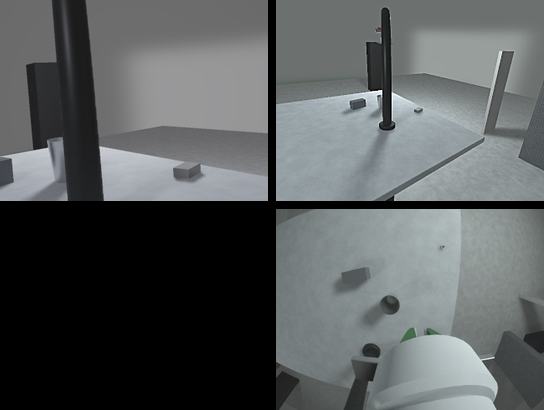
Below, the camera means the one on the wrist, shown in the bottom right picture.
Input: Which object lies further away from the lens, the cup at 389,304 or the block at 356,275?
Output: The cup.
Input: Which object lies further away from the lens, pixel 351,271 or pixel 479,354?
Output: Pixel 479,354.
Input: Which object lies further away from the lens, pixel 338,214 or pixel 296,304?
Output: Pixel 296,304.
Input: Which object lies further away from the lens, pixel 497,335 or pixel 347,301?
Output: Pixel 497,335.
